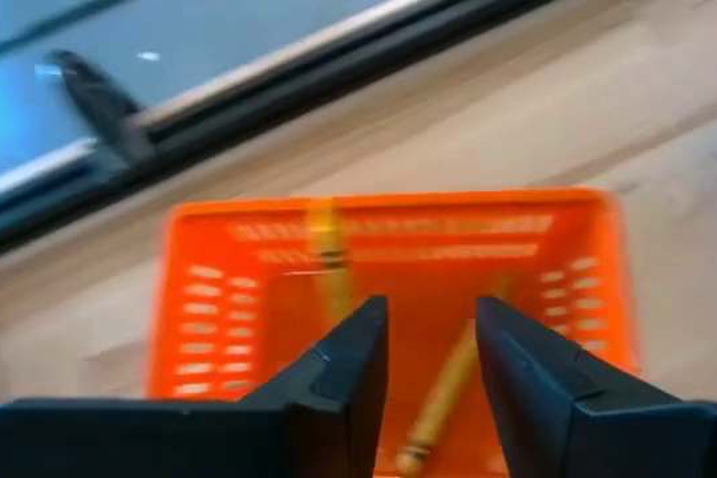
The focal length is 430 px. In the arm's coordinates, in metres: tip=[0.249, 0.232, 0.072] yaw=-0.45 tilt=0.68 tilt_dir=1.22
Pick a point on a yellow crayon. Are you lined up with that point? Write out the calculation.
Yellow crayon: at (440, 396)
Going straight down, the gripper lands at: (437, 345)
Offset right in the picture ≈ 0.000 m
Offset up in the picture ≈ -0.020 m
Picture right, in the arm's axes = (cos(yaw), sin(yaw)) = (cos(-0.45), sin(-0.45)) = (0.900, -0.435)
Picture up, in the arm's axes = (-sin(yaw), cos(yaw)) = (0.435, 0.900)
Move = offset right × picture right + offset up × picture up = 0.000 × (0.900, -0.435) + (-0.020) × (0.435, 0.900) = (-0.009, -0.018) m
Goal = tip + move = (0.249, 0.232) + (-0.009, -0.018) = (0.240, 0.214) m
Length of the move = √((-0.009)² + (-0.018)²) = 0.02012 m
Lined up (within 0.02 m)? 0.02012 ≥ 0.02, so no
